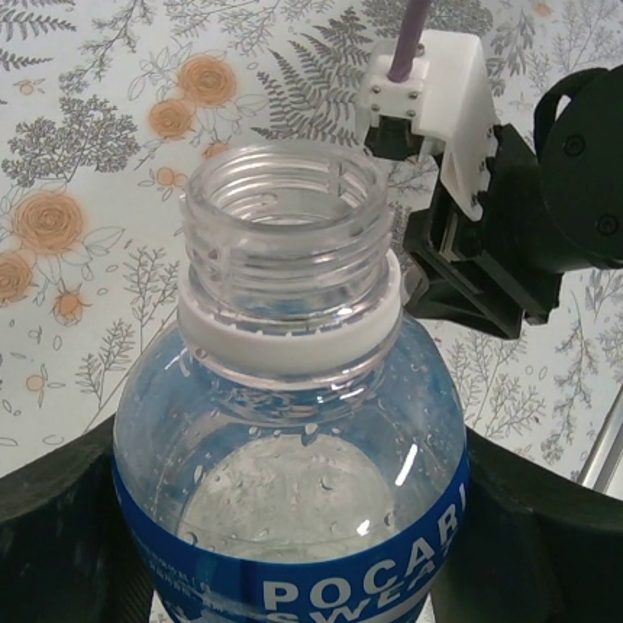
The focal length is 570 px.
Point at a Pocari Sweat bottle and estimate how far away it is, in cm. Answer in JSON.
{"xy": [291, 471], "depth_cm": 9.2}
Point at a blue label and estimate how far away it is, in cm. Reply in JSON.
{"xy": [329, 619], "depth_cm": 9.2}
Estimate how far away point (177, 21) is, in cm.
39.6
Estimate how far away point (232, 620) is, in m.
0.094
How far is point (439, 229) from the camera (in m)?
0.263
